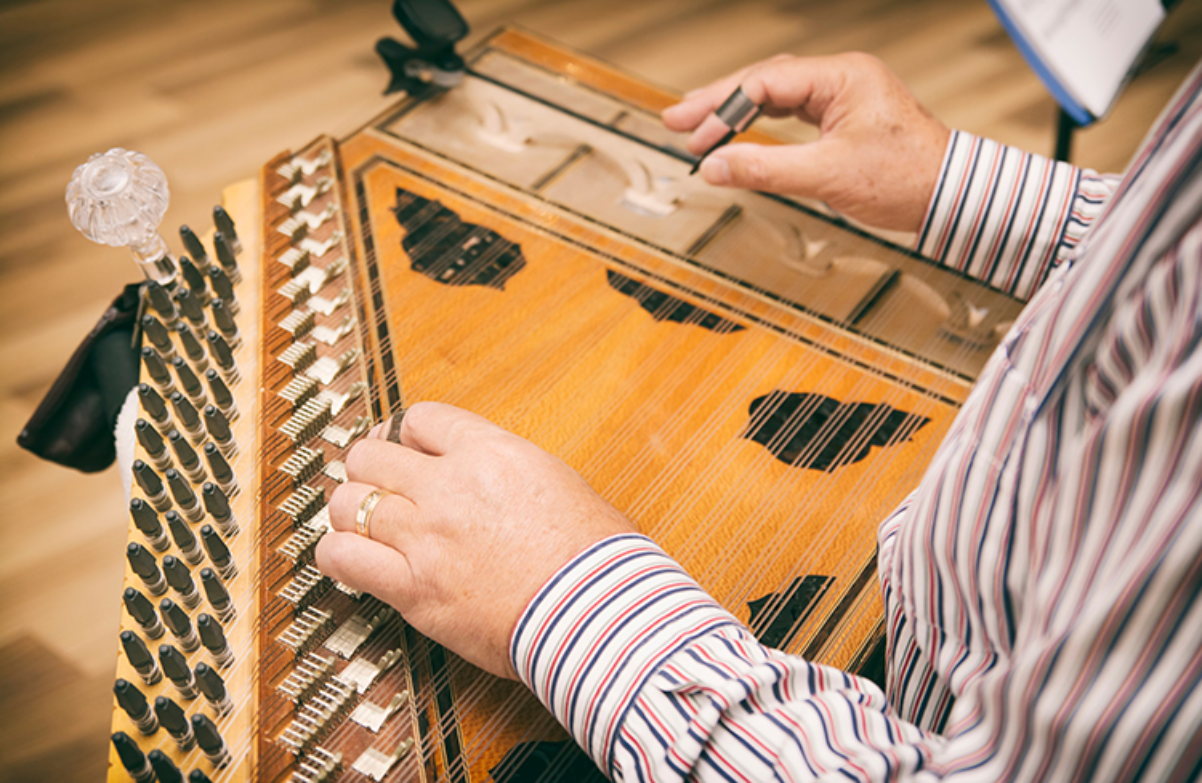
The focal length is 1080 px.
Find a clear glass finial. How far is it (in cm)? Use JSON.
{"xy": [124, 207], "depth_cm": 48.2}
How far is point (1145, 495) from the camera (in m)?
0.277
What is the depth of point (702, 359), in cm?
49.9
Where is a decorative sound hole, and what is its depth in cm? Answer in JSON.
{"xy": [826, 428], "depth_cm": 47.6}
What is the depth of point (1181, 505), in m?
0.271
